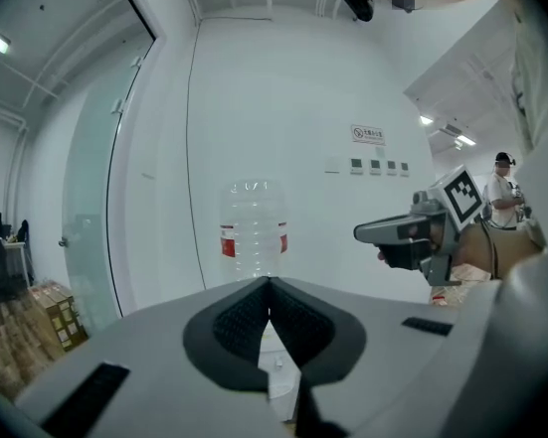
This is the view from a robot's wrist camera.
<question>Pick the nearer of the spot at x=234, y=214 and the spot at x=294, y=266. Answer in a sentence.</question>
<answer>The spot at x=234, y=214 is closest.</answer>
<question>Nearer to camera: the spot at x=245, y=188, or the spot at x=242, y=99? Tell me briefly.</question>
<answer>The spot at x=245, y=188.</answer>
<question>distance from camera to the spot at x=261, y=181? Tell me briefly.</question>
<answer>Maybe 46 cm.</answer>
<question>is the spot at x=296, y=147 closer than 50 cm to the camera</question>
<answer>No</answer>
<question>Please report the distance between the lens and the spot at x=350, y=229. Tell me briefly.</question>
<answer>Close to 79 cm.</answer>
